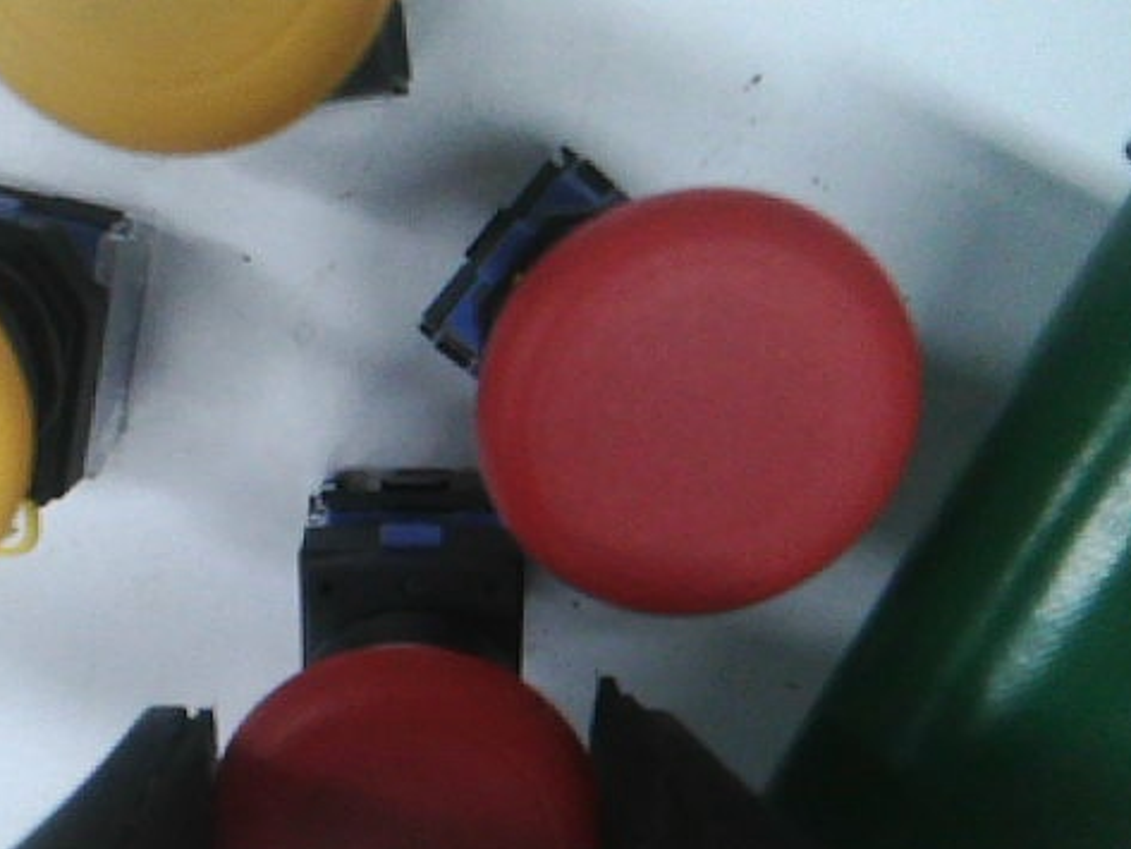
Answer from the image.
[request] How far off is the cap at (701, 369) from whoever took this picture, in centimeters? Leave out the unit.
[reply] 9.9
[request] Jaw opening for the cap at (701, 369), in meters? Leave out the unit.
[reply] 0.038
